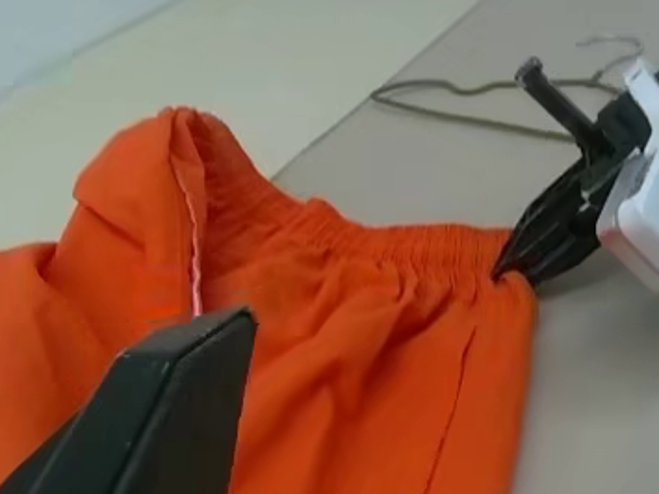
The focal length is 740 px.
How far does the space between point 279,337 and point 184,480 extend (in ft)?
0.873

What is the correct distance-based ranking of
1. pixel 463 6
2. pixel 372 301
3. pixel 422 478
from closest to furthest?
pixel 422 478 < pixel 372 301 < pixel 463 6

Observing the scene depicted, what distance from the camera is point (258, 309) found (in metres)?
0.359

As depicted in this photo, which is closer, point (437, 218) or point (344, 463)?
point (344, 463)

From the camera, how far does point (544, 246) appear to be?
324 mm

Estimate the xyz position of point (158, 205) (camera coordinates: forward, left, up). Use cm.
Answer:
(36.9, 8.1, 2.0)

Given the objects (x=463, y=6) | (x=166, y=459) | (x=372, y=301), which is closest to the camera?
(x=166, y=459)

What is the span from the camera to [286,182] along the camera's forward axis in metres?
0.495

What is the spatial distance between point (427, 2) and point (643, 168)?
0.535 m

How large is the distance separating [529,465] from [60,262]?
0.239 m

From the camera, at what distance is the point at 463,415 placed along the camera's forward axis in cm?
27.3

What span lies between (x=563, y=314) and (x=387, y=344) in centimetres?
8.1

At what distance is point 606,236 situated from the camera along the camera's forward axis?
25.4cm

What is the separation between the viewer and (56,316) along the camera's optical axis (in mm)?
334

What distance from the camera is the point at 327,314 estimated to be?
0.351 metres

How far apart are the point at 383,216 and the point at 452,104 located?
14.5 cm

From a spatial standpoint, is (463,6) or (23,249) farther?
(463,6)

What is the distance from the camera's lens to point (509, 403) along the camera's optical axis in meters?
0.270

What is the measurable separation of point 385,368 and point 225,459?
8.79 inches

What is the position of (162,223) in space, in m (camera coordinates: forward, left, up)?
(0.366, 0.079, 0.011)

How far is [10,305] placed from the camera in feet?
1.088

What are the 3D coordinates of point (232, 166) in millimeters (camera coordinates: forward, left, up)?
(423, 52, 45)

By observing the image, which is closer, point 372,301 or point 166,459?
point 166,459
